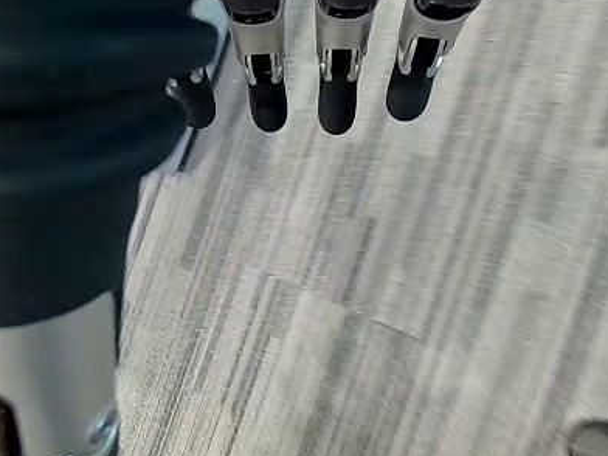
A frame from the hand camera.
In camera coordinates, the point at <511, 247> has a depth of 57.1 cm.
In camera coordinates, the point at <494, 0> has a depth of 61.2 cm.
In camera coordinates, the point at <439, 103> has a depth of 62.4 cm.
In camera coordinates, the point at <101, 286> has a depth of 6.8 cm.
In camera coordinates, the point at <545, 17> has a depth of 58.6 cm.
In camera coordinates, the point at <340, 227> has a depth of 66.1 cm.
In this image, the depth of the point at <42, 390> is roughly 6.6 cm.
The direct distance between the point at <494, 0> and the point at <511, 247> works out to 30.4 cm.
